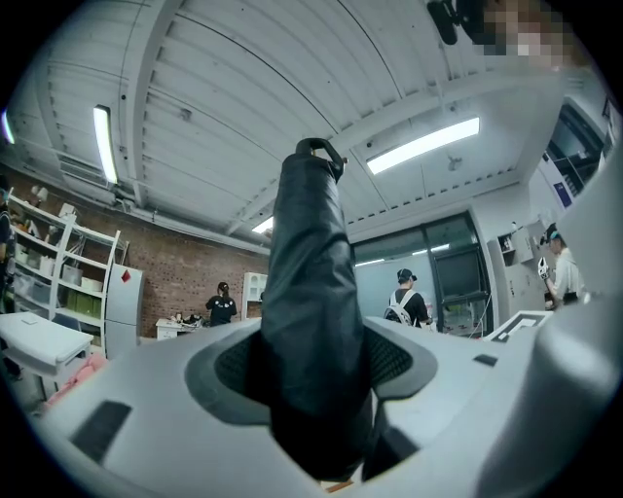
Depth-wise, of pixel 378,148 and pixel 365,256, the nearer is pixel 378,148.
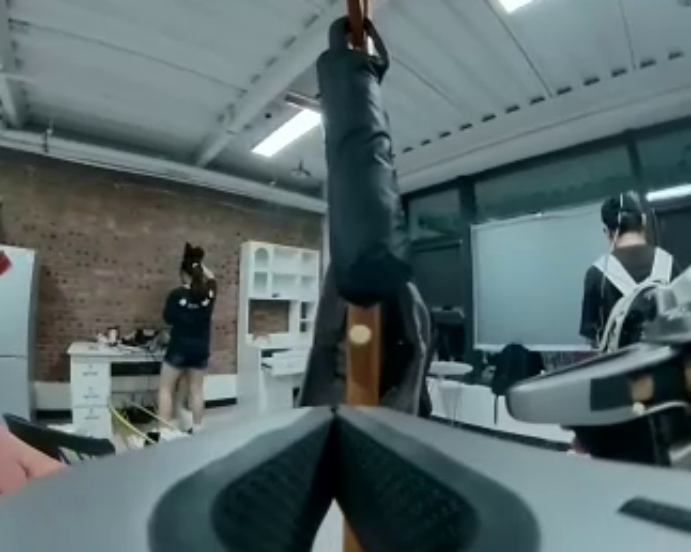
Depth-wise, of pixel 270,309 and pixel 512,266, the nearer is pixel 512,266.
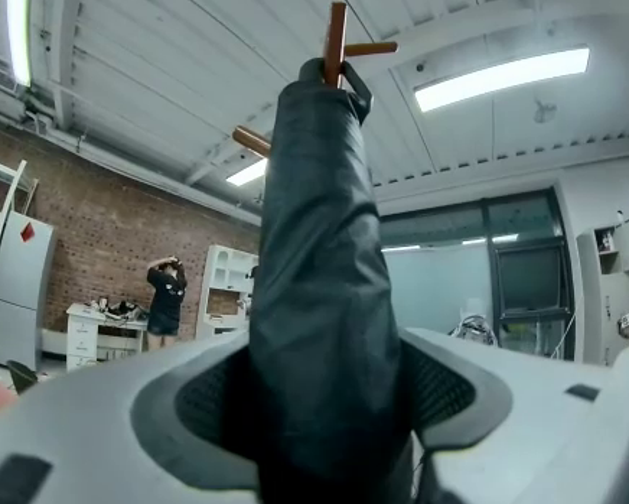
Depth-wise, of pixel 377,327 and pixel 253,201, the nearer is pixel 377,327.
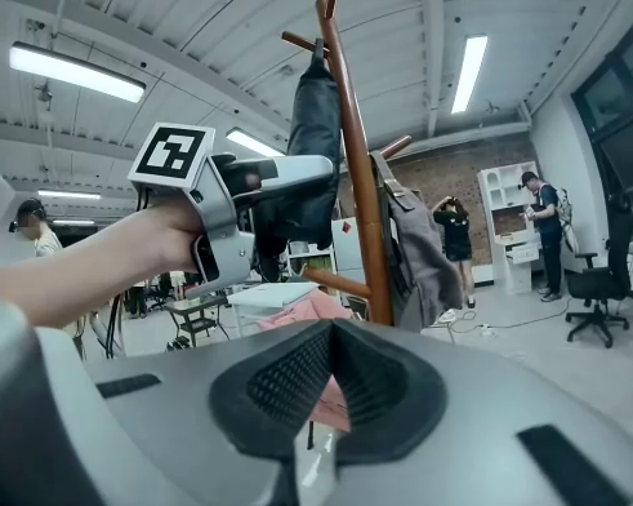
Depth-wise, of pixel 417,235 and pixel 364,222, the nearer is pixel 417,235.
